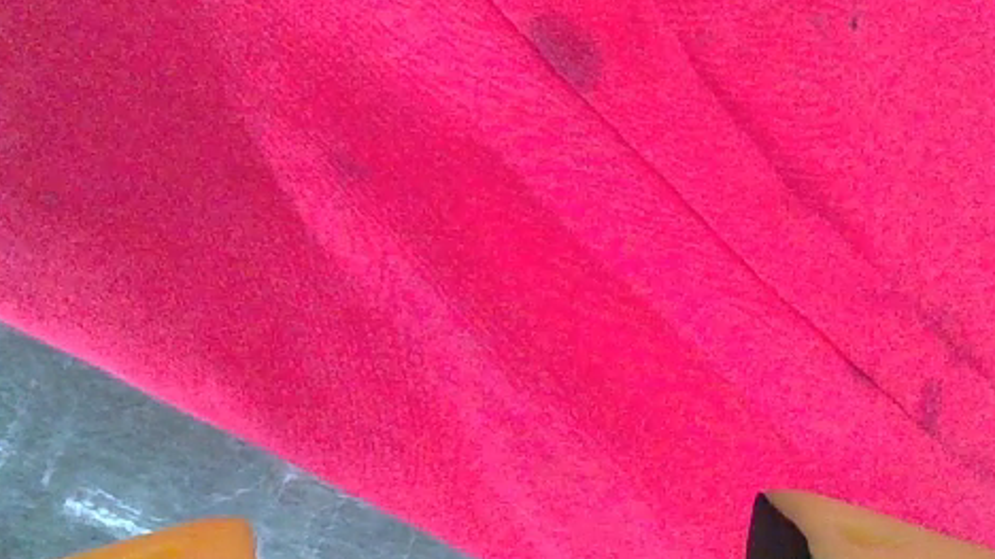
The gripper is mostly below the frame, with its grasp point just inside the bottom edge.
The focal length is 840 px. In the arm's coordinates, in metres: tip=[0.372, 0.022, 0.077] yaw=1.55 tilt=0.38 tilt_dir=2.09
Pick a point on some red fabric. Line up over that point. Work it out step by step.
Red fabric: at (596, 128)
Spot straight below the gripper: (387, 335)
Offset right in the picture: about 0.040 m
Offset up in the picture: about 0.035 m
Picture right, in the arm's axes = (cos(yaw), sin(yaw)) = (cos(1.55), sin(1.55)) = (0.021, 1.000)
Picture up, in the arm's axes = (-sin(yaw), cos(yaw)) = (-1.000, 0.021)
Move = offset right * picture right + offset up * picture up = 0.040 * (0.021, 1.000) + 0.035 * (-1.000, 0.021) = (-0.034, 0.041) m
New position = tip + move = (0.372, 0.022) + (-0.034, 0.041) = (0.338, 0.063) m
Length of the move = sqrt((-0.034)^2 + 0.041^2) = 0.053 m
Lined up to begin with (within 0.02 m)? 0.053 >= 0.02, so no
